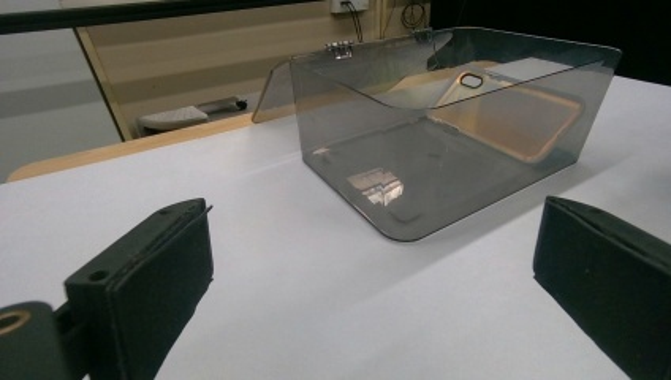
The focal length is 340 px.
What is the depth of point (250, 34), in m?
1.337
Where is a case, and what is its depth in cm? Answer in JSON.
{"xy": [445, 114], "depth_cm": 19.2}
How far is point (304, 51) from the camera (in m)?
1.485
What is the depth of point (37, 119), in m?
1.089
